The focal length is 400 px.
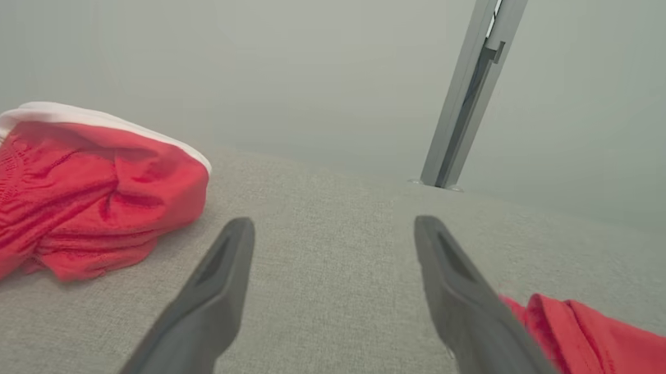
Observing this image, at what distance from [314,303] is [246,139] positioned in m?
0.548

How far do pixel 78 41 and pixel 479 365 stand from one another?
0.844m

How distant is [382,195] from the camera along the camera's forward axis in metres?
0.412

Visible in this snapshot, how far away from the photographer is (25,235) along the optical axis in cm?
23.2

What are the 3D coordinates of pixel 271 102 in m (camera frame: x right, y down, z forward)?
(-0.109, -0.149, 0.719)

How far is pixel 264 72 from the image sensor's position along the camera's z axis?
69.4cm

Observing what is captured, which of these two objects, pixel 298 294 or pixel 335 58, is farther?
pixel 335 58

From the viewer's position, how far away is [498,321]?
7.2 cm

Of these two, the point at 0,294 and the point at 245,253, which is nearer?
the point at 245,253

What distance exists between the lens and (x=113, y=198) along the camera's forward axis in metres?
0.260

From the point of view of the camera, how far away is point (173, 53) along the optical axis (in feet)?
2.288

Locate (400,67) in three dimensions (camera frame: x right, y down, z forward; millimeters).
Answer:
(110, -195, 662)

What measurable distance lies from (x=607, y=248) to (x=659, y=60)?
1.359 feet

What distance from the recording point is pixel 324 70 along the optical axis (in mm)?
680

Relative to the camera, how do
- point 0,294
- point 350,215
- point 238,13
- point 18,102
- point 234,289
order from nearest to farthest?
point 234,289
point 0,294
point 350,215
point 238,13
point 18,102

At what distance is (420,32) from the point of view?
0.632m

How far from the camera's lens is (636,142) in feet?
2.220

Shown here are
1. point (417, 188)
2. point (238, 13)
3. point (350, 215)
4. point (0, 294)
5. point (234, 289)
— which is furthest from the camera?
point (238, 13)

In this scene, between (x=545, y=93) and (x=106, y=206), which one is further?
(x=545, y=93)

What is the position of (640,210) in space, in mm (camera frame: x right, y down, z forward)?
(567, 44, 735)

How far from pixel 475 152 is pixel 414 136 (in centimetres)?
11.5

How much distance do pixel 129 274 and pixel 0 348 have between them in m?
0.072

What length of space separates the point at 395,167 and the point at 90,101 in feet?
1.910
